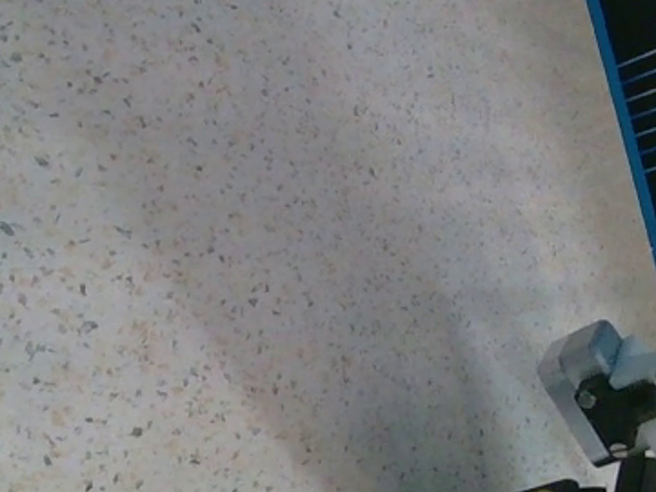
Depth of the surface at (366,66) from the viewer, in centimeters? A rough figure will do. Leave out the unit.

37

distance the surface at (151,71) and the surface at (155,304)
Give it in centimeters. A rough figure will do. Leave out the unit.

9

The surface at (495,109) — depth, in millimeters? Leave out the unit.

475

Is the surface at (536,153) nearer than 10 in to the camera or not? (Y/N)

N

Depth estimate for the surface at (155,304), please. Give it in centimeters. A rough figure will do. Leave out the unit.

24

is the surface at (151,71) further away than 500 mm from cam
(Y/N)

N

